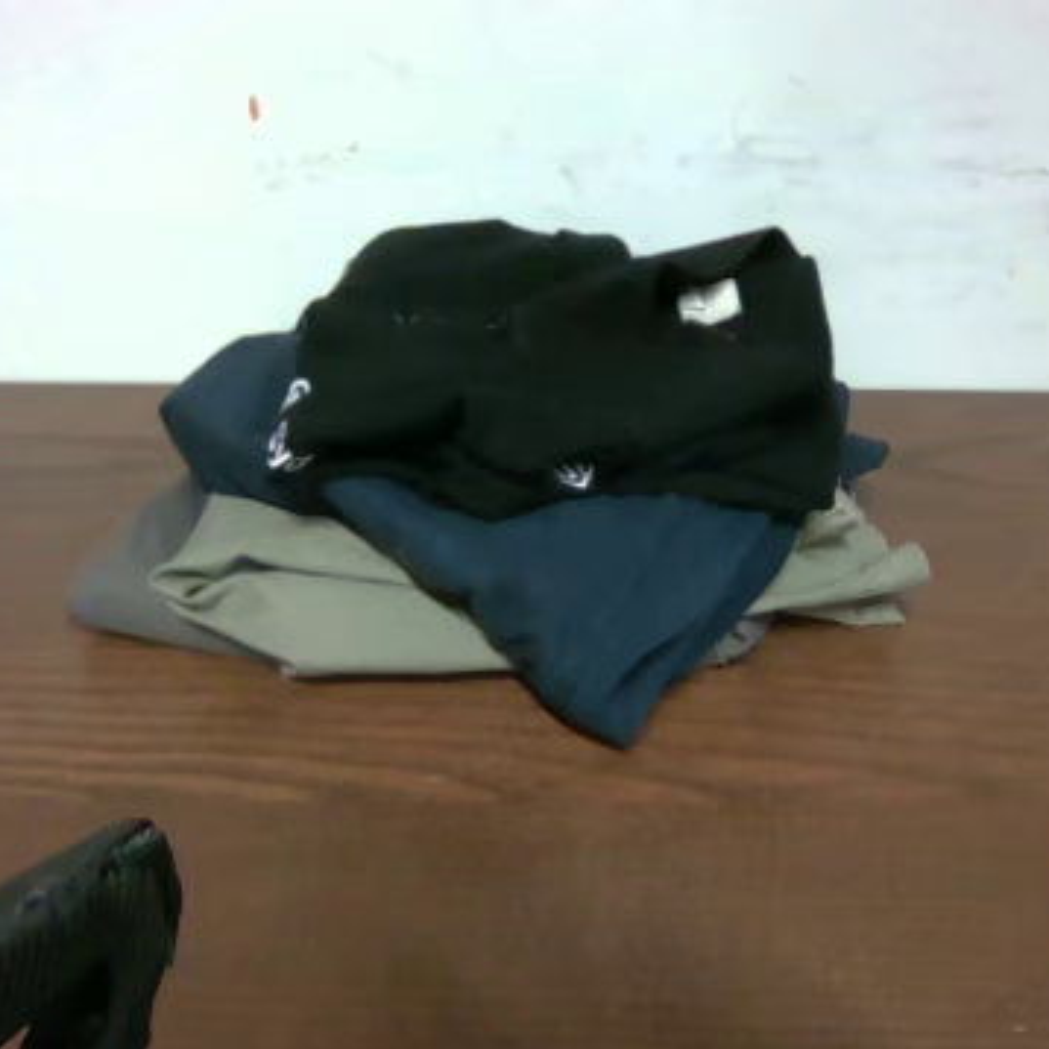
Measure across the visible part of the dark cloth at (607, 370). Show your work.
Physical span ≈ 20.5 cm
Opposite edges: (300, 370), (830, 370)
Span in the image = 830 - 300 = 530 px
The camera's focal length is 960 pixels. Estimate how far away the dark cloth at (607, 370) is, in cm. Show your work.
Depth = focal length * physical span / span in the image = 960 * 20.5 / 530 = 37.1 cm
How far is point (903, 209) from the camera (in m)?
0.567
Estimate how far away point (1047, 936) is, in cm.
27.9
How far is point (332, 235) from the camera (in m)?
0.568
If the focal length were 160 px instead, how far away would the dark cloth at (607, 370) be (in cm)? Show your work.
Depth = focal length * physical span / span in the image = 160 * 20.5 / 530 = 6.2 cm
